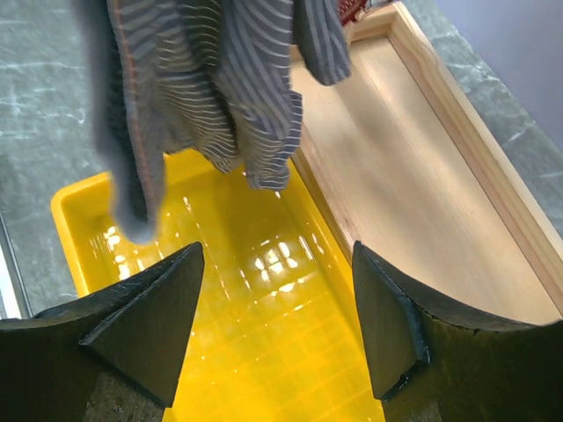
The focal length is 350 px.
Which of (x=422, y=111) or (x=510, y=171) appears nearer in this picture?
(x=510, y=171)

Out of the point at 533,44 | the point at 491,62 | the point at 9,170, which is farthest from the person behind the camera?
the point at 491,62

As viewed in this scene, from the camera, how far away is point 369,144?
46.8 centimetres

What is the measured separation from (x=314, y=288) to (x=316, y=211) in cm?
9.4

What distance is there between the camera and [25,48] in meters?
0.479

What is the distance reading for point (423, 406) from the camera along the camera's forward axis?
74mm

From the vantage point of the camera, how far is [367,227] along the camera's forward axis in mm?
427

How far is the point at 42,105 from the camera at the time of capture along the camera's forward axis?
45.2 centimetres

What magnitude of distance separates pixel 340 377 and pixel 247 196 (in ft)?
0.759

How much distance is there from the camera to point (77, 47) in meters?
0.487

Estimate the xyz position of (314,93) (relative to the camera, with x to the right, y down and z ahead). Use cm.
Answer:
(3.7, -16.4, 48.9)

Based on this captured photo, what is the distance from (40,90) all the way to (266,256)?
0.379m

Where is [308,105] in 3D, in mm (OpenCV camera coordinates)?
(28, -145, 482)

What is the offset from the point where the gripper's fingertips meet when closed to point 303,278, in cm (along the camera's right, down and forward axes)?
(2.3, 6.1, 25.2)

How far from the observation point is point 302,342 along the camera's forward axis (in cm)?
37.7

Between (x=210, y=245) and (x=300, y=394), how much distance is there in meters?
0.189

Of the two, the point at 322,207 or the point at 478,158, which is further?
the point at 478,158

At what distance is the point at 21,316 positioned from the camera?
35.9 cm

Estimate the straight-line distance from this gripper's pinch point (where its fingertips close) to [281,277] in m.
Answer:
0.257

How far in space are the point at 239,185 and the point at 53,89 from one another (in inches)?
11.38

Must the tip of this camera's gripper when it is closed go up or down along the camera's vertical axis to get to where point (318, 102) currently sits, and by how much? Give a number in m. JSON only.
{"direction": "up", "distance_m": 0.168}

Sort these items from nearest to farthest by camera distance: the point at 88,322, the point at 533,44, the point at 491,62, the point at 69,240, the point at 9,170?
the point at 88,322
the point at 69,240
the point at 9,170
the point at 533,44
the point at 491,62

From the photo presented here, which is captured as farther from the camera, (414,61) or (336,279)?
(414,61)

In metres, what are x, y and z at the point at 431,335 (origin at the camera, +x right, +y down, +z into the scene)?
(0.027, 0.024, 0.066)

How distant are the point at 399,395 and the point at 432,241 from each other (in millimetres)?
375

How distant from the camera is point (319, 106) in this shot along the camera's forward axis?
0.482 meters

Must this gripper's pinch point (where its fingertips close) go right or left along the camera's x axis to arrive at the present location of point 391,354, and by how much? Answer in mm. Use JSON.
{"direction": "right", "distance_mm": 33}
